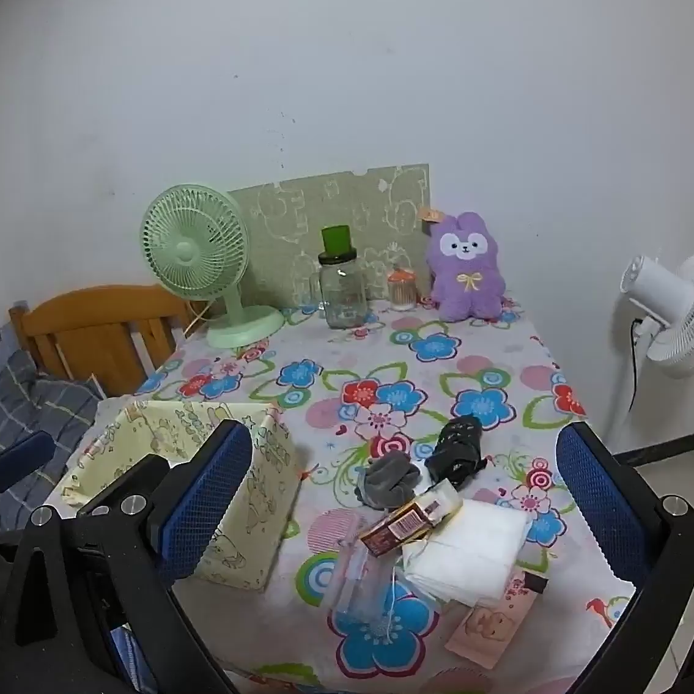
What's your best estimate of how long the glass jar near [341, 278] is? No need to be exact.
14cm
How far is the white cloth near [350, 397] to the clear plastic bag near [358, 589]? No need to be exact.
29cm
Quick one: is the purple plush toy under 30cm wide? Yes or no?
yes
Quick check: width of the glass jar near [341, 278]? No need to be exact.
8cm
